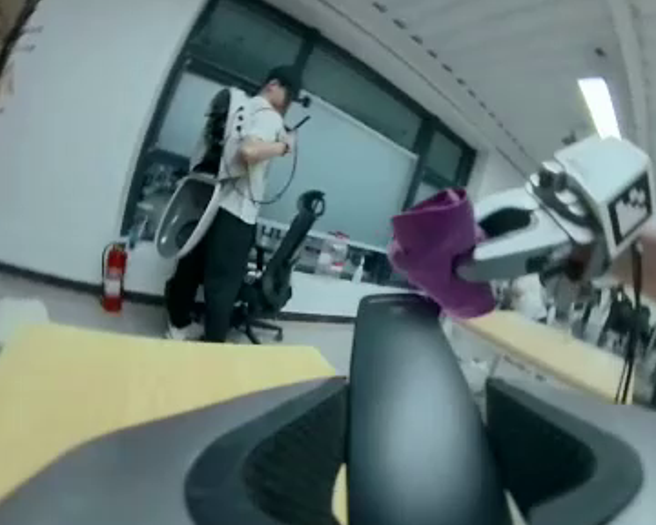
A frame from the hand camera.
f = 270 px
> Depth estimate for the point at (558, 61), please. No need to be exact.
136 cm
> How far back from the lens is the point at (476, 290)? No need to be exact.
22 cm
> Who is nearer to the camera, the point at (434, 183) or the point at (354, 175)?
the point at (354, 175)
> Check: the point at (465, 37) nearer than 290 cm to camera?
yes
> Need to know if the point at (452, 10) is further from the camera than the point at (338, 77).
no
> Can you estimate how far the point at (452, 10) is from the point at (476, 290)? No need to be exact.
252 cm
